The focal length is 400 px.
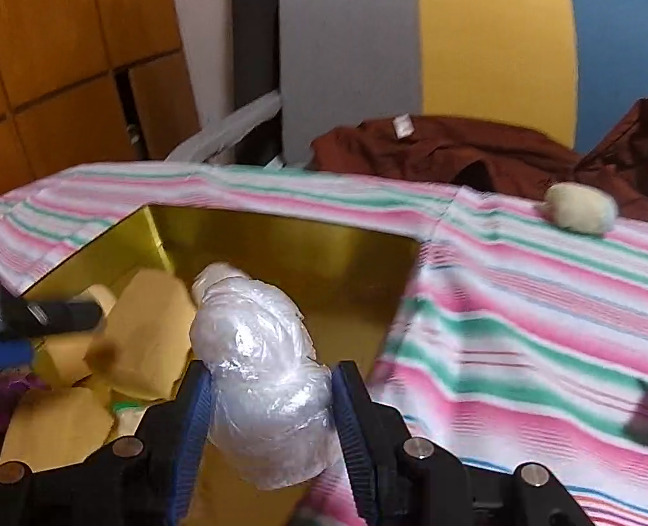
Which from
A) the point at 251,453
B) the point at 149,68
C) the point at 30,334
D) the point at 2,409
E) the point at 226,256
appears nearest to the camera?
the point at 251,453

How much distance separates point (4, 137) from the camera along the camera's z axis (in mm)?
699

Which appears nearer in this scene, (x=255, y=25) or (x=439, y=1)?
(x=439, y=1)

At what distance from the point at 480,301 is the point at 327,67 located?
2.733ft

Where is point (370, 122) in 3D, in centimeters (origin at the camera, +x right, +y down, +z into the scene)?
(11.6, -32.8, 89.9)

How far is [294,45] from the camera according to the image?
3.067ft

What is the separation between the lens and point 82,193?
0.567m

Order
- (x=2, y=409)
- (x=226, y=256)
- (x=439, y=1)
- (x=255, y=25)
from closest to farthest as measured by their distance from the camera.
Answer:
(x=2, y=409)
(x=226, y=256)
(x=439, y=1)
(x=255, y=25)

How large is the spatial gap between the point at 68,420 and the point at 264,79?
1099 mm

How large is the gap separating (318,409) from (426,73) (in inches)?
35.87

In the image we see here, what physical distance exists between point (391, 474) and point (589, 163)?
80.3 cm

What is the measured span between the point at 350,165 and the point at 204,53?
867 millimetres

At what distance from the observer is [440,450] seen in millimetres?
79

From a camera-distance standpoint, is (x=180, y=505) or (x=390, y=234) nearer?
(x=180, y=505)

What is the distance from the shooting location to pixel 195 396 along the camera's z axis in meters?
0.094

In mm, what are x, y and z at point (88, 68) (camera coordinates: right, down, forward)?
(-654, -569, 901)

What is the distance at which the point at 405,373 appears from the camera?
0.784ft

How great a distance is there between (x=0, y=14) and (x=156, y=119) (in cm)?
66.1

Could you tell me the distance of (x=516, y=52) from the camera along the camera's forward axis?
2.434 feet

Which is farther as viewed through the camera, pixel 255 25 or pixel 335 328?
pixel 255 25

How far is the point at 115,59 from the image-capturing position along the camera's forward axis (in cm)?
98.6

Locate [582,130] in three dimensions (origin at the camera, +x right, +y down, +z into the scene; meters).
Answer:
(0.611, -0.301, 0.752)

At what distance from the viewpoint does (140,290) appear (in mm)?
248
